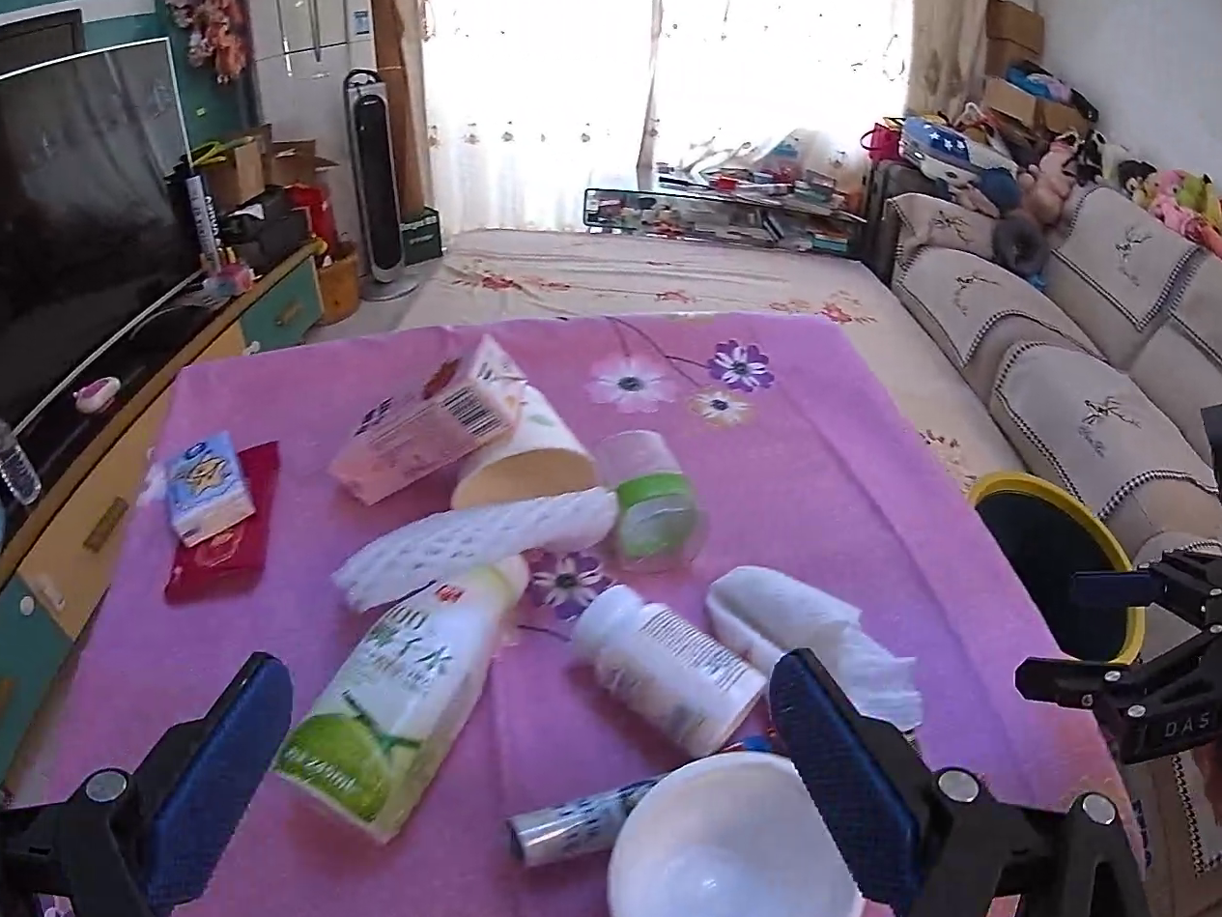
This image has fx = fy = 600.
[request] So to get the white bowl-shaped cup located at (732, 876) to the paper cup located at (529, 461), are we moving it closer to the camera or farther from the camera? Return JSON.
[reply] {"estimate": "farther"}
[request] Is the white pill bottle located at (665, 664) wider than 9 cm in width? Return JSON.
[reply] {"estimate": false}
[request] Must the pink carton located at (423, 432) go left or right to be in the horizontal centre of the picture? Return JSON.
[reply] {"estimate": "right"}
